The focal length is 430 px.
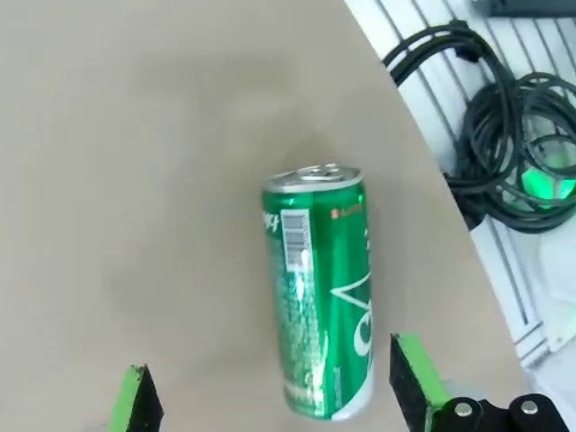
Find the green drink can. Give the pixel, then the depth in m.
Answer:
[318, 288], 0.200 m

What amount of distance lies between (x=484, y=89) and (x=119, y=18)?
12.58 inches

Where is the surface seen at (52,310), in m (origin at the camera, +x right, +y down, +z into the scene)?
(-0.151, 0.059, 0.245)

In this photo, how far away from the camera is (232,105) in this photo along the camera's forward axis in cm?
23.1

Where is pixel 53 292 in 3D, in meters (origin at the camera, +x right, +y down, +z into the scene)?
(-0.148, 0.047, 0.242)

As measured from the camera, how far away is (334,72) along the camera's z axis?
233 millimetres

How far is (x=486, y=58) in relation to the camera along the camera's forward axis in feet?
1.153

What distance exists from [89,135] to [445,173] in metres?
0.309

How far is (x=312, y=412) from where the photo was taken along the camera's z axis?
0.219 m

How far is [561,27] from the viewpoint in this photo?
36.6 centimetres

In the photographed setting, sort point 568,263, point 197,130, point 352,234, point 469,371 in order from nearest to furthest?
1. point 352,234
2. point 197,130
3. point 469,371
4. point 568,263

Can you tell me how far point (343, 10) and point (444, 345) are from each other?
0.228 meters

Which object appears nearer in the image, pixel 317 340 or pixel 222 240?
pixel 317 340

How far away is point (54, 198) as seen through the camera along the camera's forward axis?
0.757 ft

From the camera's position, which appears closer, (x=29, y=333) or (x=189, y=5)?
(x=189, y=5)

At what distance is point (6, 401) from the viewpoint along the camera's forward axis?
25.5cm

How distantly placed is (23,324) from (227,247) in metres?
0.150

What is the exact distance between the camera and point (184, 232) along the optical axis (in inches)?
9.62
